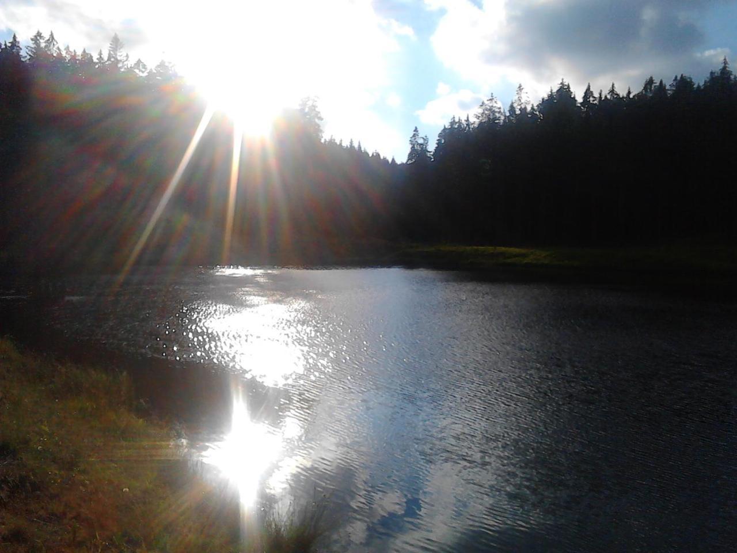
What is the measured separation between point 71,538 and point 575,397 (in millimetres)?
14267

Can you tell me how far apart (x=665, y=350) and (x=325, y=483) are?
17.8m

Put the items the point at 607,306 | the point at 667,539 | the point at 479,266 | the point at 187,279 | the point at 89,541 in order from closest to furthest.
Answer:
the point at 89,541 → the point at 667,539 → the point at 607,306 → the point at 187,279 → the point at 479,266

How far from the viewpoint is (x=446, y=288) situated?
1790 inches

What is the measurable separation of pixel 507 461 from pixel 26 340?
66.7ft

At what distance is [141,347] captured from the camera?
23.5 meters

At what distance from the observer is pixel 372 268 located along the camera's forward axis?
2554 inches

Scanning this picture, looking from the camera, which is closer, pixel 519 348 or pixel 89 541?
pixel 89 541

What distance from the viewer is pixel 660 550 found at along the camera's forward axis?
9516 mm

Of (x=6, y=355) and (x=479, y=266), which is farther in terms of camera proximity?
(x=479, y=266)

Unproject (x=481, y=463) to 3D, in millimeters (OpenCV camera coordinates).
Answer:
(2496, 4122, 12688)

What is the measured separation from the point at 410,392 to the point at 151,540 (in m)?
10.8

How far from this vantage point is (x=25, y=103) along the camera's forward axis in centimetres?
7225

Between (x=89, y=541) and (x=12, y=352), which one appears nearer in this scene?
(x=89, y=541)

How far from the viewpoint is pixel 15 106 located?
7100 cm

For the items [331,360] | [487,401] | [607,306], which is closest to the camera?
[487,401]

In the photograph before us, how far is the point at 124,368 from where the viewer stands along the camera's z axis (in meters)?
19.9

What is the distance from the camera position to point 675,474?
12281mm

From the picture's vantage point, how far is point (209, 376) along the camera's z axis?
1959 centimetres

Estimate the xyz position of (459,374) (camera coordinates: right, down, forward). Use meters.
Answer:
(3.14, 3.38, 19.89)

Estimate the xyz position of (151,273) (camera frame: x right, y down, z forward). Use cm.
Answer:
(-2070, -25, 5475)

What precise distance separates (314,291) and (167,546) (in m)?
35.2

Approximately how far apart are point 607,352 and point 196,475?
18.1m
